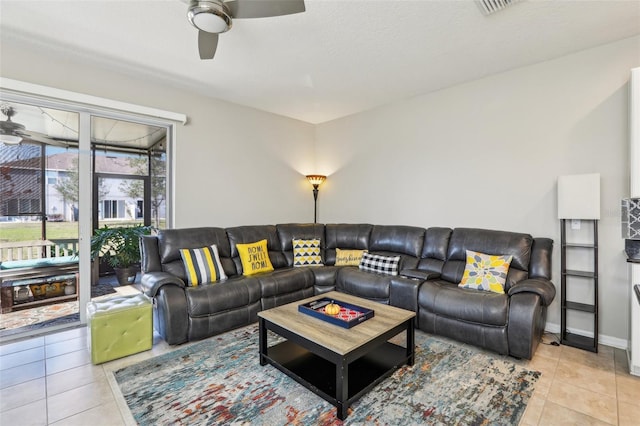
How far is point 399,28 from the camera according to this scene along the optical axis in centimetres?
256

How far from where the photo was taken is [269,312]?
2.50 metres

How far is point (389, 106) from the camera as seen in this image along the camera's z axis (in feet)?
14.8

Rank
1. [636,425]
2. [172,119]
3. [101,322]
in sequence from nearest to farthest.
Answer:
1. [636,425]
2. [101,322]
3. [172,119]

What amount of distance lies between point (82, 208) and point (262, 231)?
6.74ft

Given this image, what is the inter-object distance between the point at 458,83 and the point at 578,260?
7.74 ft

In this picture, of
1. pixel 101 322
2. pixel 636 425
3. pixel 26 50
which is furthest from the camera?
pixel 26 50

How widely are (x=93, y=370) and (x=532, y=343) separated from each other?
3.52 m

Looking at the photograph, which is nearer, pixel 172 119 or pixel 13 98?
pixel 13 98

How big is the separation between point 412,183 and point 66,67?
13.9 ft

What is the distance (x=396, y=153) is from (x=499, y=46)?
6.02ft

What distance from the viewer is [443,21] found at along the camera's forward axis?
2465 mm

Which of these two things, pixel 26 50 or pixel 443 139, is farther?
pixel 443 139

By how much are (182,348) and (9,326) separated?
1.88m

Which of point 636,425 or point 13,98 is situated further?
point 13,98

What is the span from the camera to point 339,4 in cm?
225

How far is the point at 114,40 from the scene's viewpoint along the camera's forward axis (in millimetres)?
2764

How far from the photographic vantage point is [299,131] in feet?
17.7

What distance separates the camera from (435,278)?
3389 millimetres

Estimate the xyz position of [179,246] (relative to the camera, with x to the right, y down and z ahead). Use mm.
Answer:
(-1596, 381, 3457)

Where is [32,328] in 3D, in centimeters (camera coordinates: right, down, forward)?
(-293, 118, 310)

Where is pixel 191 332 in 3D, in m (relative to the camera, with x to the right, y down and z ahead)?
(-1.21, 1.12, 2.85)

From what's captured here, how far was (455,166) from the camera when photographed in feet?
12.7
